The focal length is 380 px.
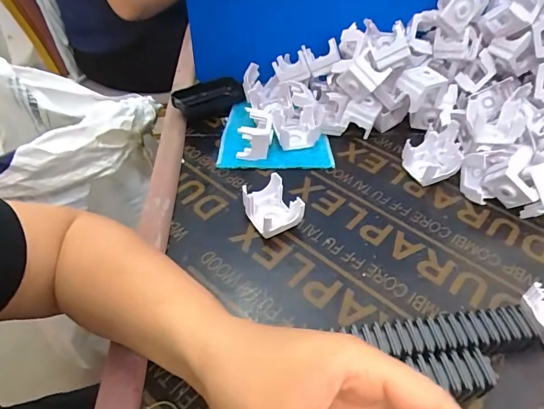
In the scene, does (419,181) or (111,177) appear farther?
(111,177)

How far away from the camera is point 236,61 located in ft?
3.07

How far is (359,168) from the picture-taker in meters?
0.49

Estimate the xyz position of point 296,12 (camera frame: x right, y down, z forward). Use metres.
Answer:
(0.044, -0.344, 0.680)

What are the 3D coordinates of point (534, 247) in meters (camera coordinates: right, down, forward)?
(0.279, 0.046, 0.404)

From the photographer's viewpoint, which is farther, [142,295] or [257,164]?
[257,164]

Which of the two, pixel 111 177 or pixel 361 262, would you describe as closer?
pixel 361 262

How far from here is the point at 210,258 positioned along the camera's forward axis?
38.0 centimetres

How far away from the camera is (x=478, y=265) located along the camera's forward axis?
385 millimetres

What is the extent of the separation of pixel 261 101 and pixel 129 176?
0.902 feet

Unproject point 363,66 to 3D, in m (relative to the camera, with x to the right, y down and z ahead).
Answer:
(0.115, -0.174, 0.478)

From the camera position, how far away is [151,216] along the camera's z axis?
0.41 m

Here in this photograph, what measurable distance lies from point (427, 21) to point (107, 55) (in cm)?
84.9

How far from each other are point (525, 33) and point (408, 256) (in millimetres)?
344

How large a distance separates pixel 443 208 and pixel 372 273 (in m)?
0.14

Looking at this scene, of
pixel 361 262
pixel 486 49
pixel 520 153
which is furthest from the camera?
pixel 486 49

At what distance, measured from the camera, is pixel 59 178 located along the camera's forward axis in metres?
0.52

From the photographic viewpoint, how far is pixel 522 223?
0.43m

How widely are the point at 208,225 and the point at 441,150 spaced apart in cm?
31.9

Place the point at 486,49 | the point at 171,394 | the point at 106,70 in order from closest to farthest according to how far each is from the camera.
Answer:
the point at 171,394, the point at 486,49, the point at 106,70

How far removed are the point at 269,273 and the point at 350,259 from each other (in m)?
0.09

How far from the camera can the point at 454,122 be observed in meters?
0.50

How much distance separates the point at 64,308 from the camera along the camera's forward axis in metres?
0.31
